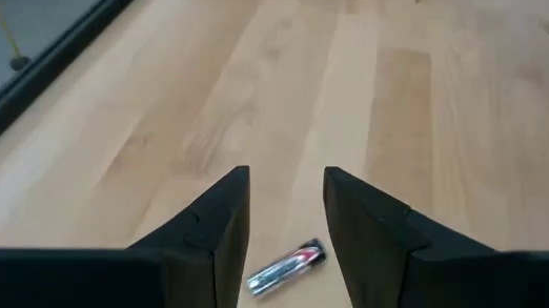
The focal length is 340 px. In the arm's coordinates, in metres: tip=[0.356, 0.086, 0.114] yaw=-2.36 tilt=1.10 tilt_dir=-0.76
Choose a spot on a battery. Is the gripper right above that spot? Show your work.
Battery: pixel (286, 268)
Where the gripper would land: (294, 298)
Gap right in the image: about -0.004 m
Gap up in the image: about 0.015 m
Image right, in the arm's axes = (cos(yaw), sin(yaw)) = (cos(-2.36), sin(-2.36)) = (-0.710, -0.704)
Image up, in the arm's axes = (-sin(yaw), cos(yaw)) = (0.704, -0.710)
Move = gap right * image right + gap up * image up = -0.004 * (-0.710, -0.704) + 0.015 * (0.704, -0.710) = (0.013, -0.008) m
New position = tip + move = (0.356, 0.086) + (0.013, -0.008) = (0.369, 0.078) m
Distance to move = sqrt(0.013^2 + (-0.008)^2) = 0.015 m
Lined up (within 0.02 m)? 0.015 < 0.02, so yes
